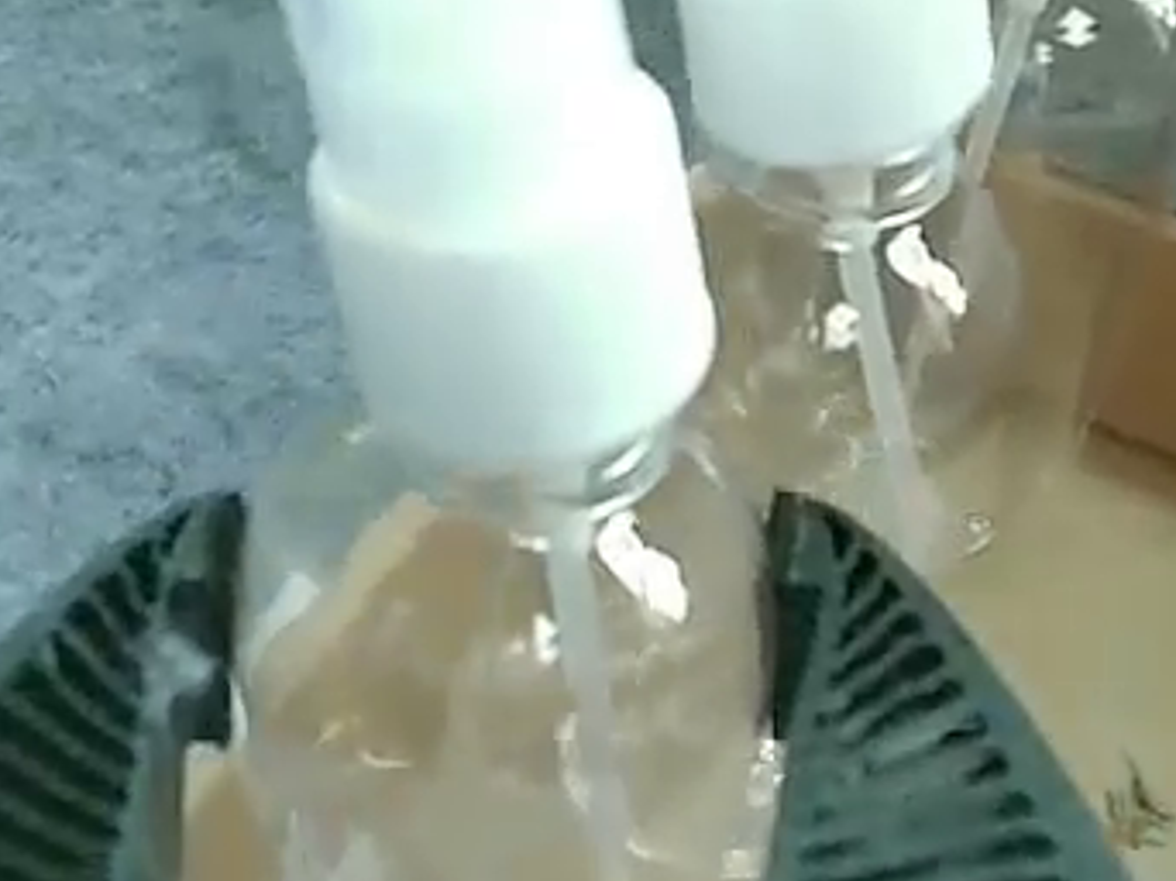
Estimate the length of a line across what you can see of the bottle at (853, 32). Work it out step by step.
Actual size: about 2.3 cm
Edge pixels: (687, 46), (989, 22)
Size in the image = sqrt((989 - 687)^2 + (46 - 22)^2) = 303 px
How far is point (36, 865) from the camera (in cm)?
8.2
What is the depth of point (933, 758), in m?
0.090
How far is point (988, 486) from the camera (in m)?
0.212
